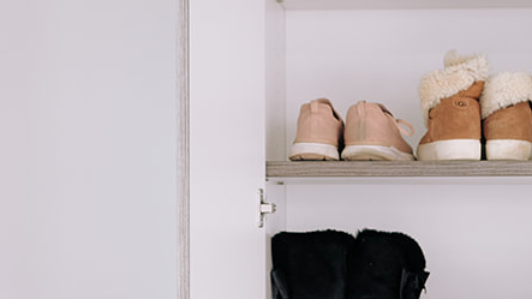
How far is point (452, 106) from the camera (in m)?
1.90
